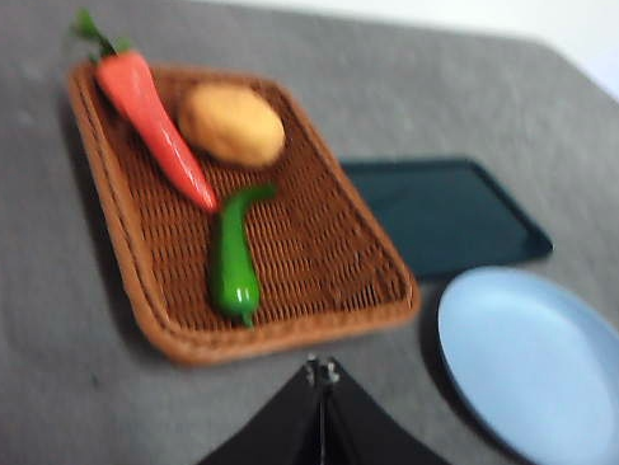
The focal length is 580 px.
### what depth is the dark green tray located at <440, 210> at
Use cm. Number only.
59

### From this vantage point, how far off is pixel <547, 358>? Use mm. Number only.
488

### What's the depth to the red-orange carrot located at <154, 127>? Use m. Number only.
0.44

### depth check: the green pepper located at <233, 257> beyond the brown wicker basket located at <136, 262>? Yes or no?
Yes.

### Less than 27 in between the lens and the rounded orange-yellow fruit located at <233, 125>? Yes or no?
Yes.

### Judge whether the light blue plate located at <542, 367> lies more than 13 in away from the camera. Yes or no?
Yes.

